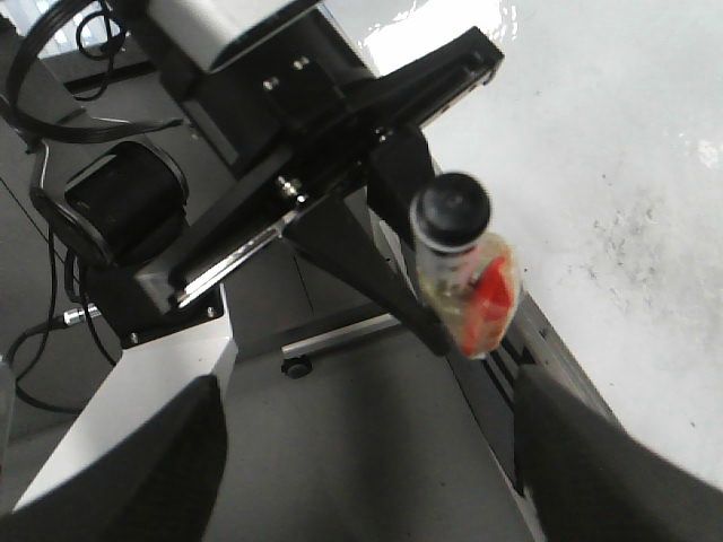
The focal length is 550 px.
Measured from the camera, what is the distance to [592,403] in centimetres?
28.9

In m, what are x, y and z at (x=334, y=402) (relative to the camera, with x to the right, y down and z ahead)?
(-0.074, 0.344, 1.330)

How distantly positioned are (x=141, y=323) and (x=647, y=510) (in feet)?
1.545

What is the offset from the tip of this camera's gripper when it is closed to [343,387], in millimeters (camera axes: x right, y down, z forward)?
(-54, 282, 1234)

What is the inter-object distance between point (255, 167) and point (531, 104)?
251mm

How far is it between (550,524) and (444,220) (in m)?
0.054

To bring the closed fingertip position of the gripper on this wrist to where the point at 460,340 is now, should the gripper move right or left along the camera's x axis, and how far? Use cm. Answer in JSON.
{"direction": "right", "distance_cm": 2.6}

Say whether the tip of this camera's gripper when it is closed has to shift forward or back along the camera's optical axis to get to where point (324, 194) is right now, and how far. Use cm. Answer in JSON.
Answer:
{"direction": "forward", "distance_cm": 7.6}

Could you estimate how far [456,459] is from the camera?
117.5 cm

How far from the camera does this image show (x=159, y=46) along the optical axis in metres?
0.198

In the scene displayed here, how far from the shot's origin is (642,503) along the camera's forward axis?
6.6cm

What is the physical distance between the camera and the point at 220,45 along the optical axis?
0.155 m

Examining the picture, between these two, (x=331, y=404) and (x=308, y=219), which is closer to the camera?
(x=308, y=219)

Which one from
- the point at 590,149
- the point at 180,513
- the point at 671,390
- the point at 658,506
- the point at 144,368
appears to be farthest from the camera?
the point at 144,368

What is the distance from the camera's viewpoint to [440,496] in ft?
3.711

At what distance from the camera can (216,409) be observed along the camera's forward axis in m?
0.101

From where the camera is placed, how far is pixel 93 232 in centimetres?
40.4

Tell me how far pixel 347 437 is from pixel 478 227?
1232mm

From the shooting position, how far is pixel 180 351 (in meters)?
0.489

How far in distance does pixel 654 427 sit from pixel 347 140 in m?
0.198

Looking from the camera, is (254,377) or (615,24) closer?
(615,24)

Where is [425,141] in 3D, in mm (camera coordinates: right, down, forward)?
(21, -42, 196)

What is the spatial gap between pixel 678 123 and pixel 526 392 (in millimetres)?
244

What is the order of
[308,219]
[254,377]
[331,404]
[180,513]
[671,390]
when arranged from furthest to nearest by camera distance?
[254,377]
[331,404]
[671,390]
[308,219]
[180,513]

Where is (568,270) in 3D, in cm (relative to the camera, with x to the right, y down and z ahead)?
(11.8, 0.6, 32.2)

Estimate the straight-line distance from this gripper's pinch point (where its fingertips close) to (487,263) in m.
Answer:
0.047
